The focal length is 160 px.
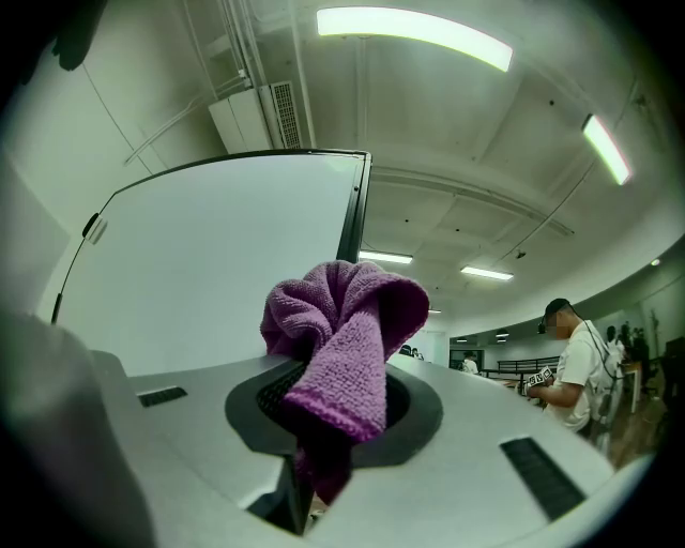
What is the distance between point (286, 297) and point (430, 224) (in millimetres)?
2982

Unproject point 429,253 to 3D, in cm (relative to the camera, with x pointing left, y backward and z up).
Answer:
(-189.9, -322.7, 35.5)

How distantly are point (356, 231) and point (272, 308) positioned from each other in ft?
0.367

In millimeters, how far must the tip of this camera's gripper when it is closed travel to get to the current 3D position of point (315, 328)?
34

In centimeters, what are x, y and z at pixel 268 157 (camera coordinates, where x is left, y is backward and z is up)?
(11.6, -21.3, 17.7)

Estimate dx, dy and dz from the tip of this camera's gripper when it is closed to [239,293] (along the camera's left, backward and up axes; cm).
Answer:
(8.5, -2.4, 3.1)

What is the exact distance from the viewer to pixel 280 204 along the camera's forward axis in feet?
0.569

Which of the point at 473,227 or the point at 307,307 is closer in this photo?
the point at 307,307

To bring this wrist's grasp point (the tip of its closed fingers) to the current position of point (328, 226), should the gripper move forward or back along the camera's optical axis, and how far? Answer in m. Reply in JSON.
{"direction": "forward", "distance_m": 0.057}

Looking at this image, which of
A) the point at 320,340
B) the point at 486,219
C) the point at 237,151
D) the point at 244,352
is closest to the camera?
the point at 320,340

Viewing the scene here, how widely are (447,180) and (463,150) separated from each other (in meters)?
0.397

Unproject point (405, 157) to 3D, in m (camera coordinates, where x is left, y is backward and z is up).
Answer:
(-0.712, -1.537, 1.255)

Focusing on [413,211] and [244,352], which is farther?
[413,211]

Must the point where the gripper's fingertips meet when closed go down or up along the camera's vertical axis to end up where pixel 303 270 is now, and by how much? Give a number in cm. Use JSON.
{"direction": "up", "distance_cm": 5.2}

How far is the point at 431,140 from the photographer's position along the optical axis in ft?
4.240

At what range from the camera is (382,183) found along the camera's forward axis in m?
1.843

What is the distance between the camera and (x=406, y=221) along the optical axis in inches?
101.99

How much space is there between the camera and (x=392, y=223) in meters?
2.716

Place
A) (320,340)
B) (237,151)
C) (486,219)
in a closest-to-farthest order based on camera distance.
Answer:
(320,340), (237,151), (486,219)

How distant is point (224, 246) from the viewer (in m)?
0.150

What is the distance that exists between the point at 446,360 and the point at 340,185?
5.642 meters

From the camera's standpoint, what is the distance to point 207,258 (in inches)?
5.77

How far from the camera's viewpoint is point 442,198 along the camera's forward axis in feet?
6.474

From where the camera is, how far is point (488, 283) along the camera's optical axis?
3317 mm

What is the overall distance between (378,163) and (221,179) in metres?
1.925

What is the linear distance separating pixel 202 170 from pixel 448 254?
12.588 ft

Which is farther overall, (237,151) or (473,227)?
(473,227)
